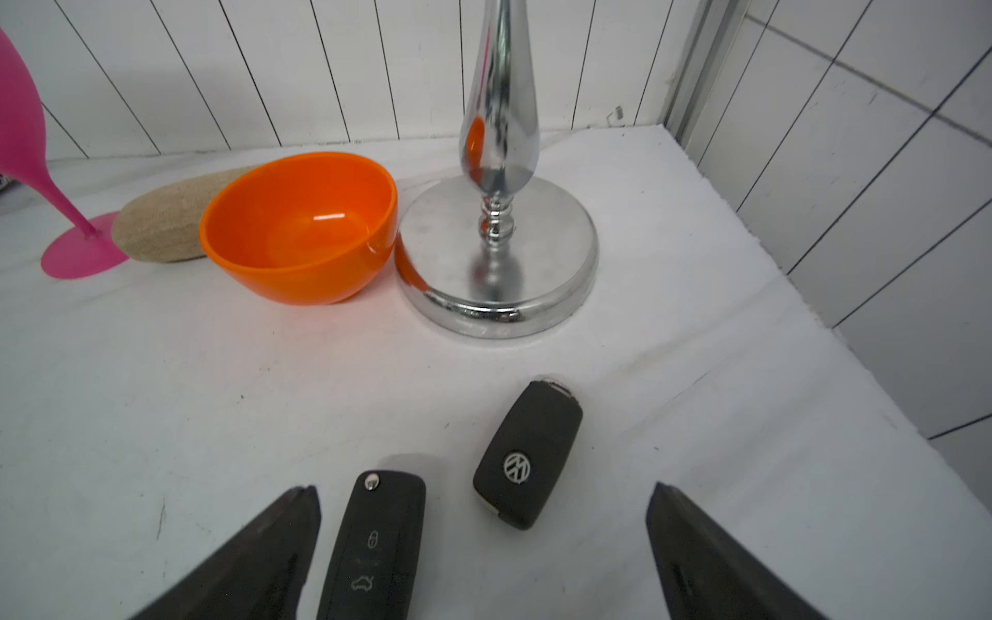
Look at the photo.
Relative to the gripper's fingertips, the closer of the chrome stand at x=498, y=258 and the buttoned car key at x=376, y=542 is the buttoned car key.
Comparing the VW key fob at x=528, y=457 with the orange bowl at x=301, y=241, the object farther away from the gripper's fingertips is the orange bowl.
